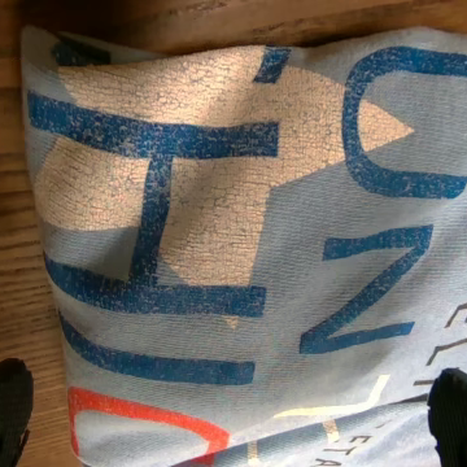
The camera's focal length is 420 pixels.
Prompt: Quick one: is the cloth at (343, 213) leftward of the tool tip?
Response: no

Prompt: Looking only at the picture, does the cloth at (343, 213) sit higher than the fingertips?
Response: yes

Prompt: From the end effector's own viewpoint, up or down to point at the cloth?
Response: up

